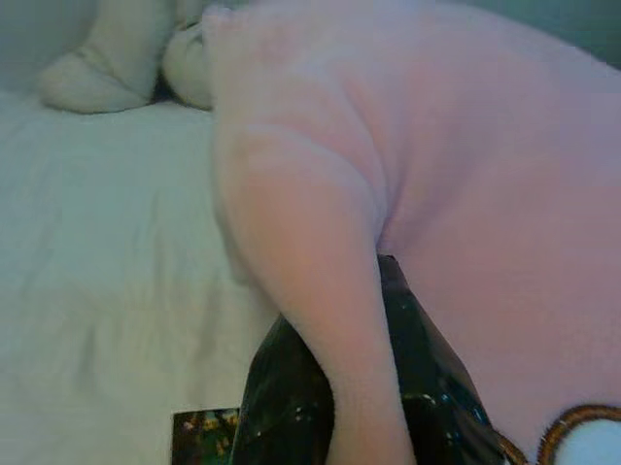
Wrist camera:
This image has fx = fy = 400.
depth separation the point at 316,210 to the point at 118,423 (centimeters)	22.1
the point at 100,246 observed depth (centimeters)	47.5
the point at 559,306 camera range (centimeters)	10.1
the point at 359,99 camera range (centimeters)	10.9
